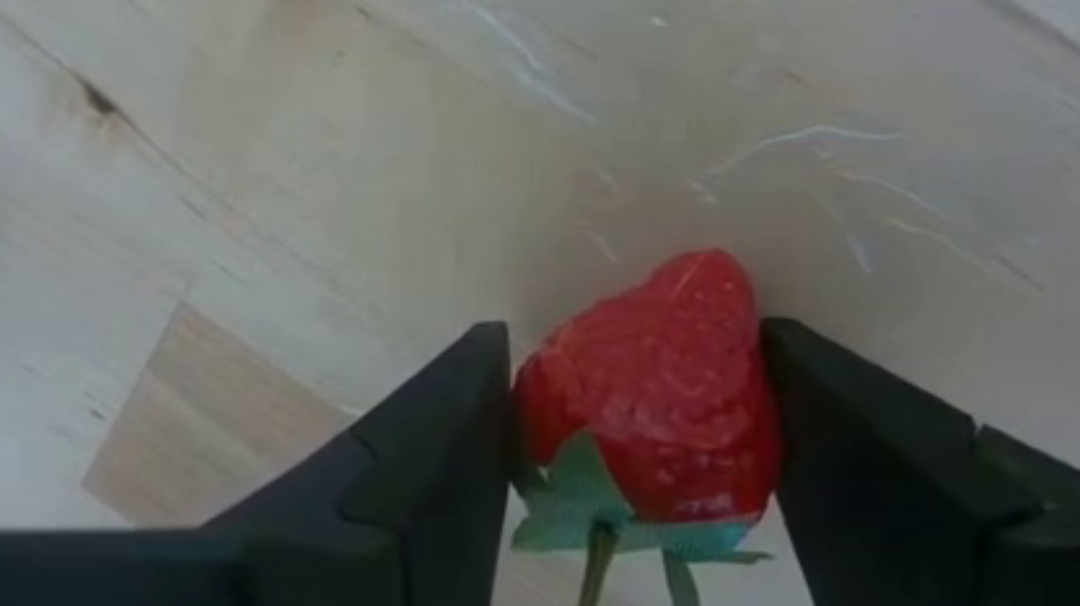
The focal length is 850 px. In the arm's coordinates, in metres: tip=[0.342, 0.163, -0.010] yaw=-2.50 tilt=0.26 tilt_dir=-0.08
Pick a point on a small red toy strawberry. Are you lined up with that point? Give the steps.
Small red toy strawberry: pixel (646, 407)
Where the gripper would land: (635, 349)
Error right in the image: about 0.003 m
Error up in the image: about 0.001 m
Image right, in the arm's axes = (cos(yaw), sin(yaw)) = (cos(-2.50), sin(-2.50)) = (-0.801, -0.598)
Image up, in the arm's axes = (-sin(yaw), cos(yaw)) = (0.598, -0.801)
Move = error right * image right + error up * image up = 0.003 * (-0.801, -0.598) + 0.001 * (0.598, -0.801) = (-0.002, -0.003) m
New position = tip + move = (0.342, 0.163) + (-0.002, -0.003) = (0.340, 0.160) m
Distance to move = sqrt((-0.002)^2 + (-0.003)^2) = 0.004 m
Lined up (within 0.02 m)? 0.004 < 0.02, so yes
